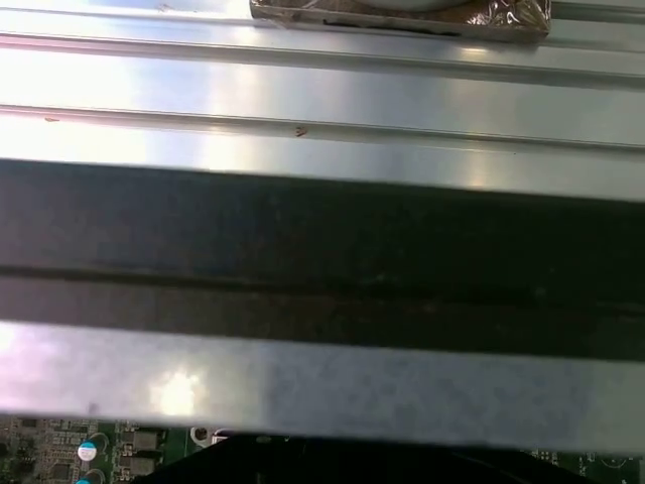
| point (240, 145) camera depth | 0.211 m |
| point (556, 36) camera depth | 0.216 m |
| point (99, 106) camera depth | 0.210 m |
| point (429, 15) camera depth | 0.208 m |
